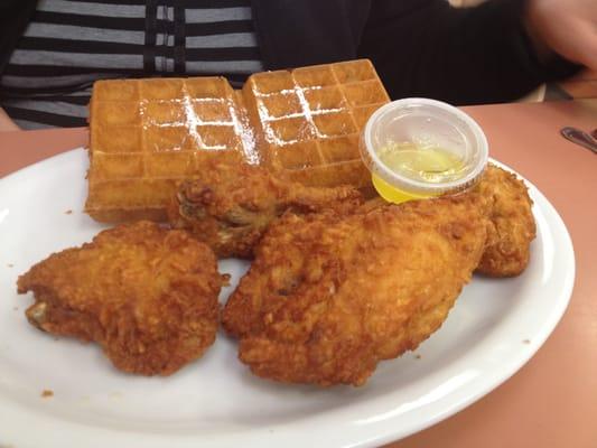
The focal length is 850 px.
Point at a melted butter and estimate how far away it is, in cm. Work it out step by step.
Pixel: (422, 161)
Endpoints: (378, 152), (465, 169)
Span in pixels = √((465 - 378)² + (169 - 152)²) = 89 px
Physical span ≈ 4.7 cm
Distance from the camera = focal length · physical span / span in pixels = 850 · 4.7 / 89 = 44.9 cm
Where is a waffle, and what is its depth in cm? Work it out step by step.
Pixel: (222, 130)
Endpoints: (90, 155), (388, 99)
Span in pixels = √((388 - 90)² + (155 - 99)²) = 303 px
Physical span ≈ 16.7 cm
Distance from the camera = focal length · physical span / span in pixels = 850 · 16.7 / 303 = 46.8 cm
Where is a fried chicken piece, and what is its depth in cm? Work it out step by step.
Pixel: (353, 287)
Endpoints: (239, 345), (485, 226)
Span in pixels = √((485 - 239)² + (345 - 226)²) = 273 px
Physical span ≈ 12.0 cm
Distance from the camera = focal length · physical span / span in pixels = 850 · 12.0 / 273 = 37.4 cm
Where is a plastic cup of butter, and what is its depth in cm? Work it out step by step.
Pixel: (422, 149)
Endpoints: (361, 148), (487, 151)
Span in pixels = √((487 - 361)² + (151 - 148)²) = 126 px
Physical span ≈ 6.7 cm
Distance from the camera = focal length · physical span / span in pixels = 850 · 6.7 / 126 = 45.2 cm
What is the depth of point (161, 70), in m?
0.540
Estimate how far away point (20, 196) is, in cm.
43.9
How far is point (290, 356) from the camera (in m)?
0.359
